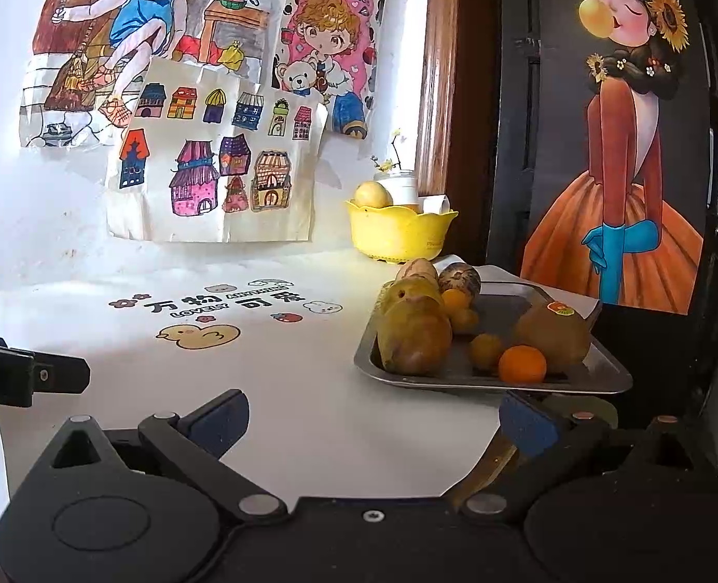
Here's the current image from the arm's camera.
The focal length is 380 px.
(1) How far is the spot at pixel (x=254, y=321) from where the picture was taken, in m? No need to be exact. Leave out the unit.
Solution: 0.35
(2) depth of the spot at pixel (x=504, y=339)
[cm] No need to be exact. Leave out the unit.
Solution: 33
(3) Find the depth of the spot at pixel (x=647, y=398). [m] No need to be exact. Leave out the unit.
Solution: 0.95
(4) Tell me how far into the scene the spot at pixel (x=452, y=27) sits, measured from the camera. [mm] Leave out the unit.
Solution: 679
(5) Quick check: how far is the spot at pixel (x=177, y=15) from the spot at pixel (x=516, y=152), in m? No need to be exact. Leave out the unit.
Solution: 0.81
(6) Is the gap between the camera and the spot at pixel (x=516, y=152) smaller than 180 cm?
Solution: yes
